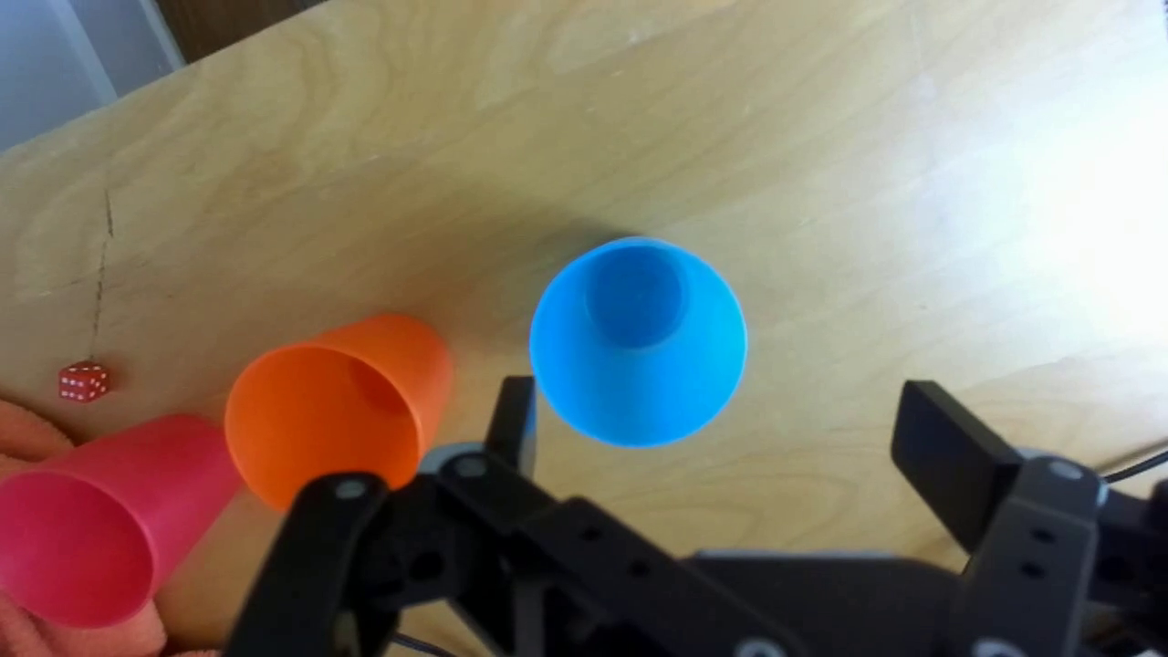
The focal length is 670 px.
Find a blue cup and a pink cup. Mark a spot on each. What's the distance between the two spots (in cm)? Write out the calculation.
Blue cup: at (639, 383), depth ≈ 28.5 cm
Pink cup: at (173, 493), depth ≈ 29.3 cm
Gap across the image ≈ 20.9 cm
Depth gap = 29.3 - 28.5 = 0.8 cm
Straight-line distance = √(gap across the image² + depth gap²) = √(20.9² + 0.8²) = 20.9 cm
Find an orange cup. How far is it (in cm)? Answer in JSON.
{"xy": [319, 420], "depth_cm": 29.7}
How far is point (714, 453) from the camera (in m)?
0.339
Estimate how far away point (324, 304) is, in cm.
33.0
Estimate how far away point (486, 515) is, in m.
0.101
